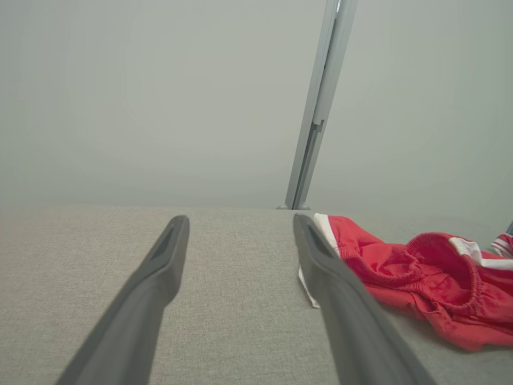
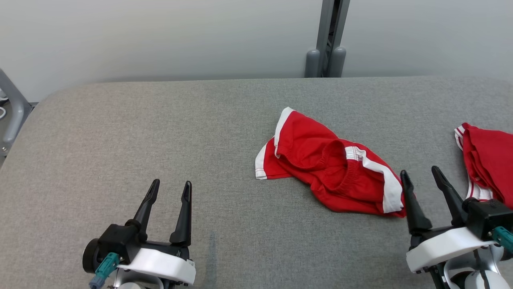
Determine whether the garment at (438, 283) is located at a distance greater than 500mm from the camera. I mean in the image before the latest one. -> no
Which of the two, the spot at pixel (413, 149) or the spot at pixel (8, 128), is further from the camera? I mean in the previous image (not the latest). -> the spot at pixel (413, 149)
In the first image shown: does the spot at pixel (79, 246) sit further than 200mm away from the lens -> yes
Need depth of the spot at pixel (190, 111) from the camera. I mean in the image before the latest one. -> ~641mm
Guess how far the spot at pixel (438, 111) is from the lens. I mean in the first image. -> ~791mm
